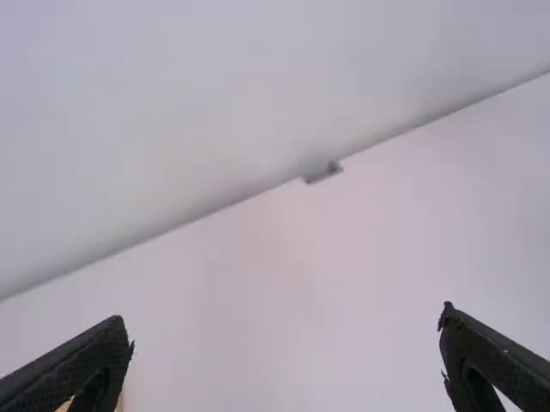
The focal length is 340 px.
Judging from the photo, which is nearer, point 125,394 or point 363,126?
point 125,394

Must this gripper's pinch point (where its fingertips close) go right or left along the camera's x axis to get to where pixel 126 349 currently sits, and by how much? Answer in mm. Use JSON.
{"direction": "left", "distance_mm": 44}

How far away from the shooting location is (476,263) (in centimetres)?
37.1

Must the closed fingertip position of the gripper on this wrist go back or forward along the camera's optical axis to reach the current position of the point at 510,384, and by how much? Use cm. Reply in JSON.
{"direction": "back", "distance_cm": 2.9}

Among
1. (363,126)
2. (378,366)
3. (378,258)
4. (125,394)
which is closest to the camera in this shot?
(378,366)

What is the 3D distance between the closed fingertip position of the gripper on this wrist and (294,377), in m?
0.257

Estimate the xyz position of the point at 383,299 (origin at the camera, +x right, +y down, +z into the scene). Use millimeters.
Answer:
(109, 98, 361)

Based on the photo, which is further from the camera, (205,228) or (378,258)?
(205,228)

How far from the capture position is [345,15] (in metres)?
0.461

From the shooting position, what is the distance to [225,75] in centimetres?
45.0

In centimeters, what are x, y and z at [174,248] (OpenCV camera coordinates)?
(-15.8, 5.7, 48.9)

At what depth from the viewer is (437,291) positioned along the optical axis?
35.5cm

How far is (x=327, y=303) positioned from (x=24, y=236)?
432 millimetres

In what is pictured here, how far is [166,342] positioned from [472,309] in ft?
1.070

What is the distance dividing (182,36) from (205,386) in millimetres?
396

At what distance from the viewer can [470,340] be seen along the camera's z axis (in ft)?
0.259

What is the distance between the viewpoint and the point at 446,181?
480 mm

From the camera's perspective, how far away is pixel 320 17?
0.452 meters

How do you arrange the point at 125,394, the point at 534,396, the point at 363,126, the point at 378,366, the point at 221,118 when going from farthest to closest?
the point at 363,126 > the point at 221,118 > the point at 125,394 > the point at 378,366 > the point at 534,396

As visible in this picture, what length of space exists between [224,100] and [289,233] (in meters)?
0.206

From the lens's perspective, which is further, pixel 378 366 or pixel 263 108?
pixel 263 108

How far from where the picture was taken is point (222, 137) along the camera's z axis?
1.636ft

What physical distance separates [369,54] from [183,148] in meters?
0.314

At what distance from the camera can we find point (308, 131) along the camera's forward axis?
545mm

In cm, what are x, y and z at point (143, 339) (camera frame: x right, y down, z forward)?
(-15.9, 15.0, 38.3)

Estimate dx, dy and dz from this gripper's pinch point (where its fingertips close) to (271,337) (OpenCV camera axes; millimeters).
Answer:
(-12, 101, 259)

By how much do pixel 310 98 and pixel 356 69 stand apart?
0.084m
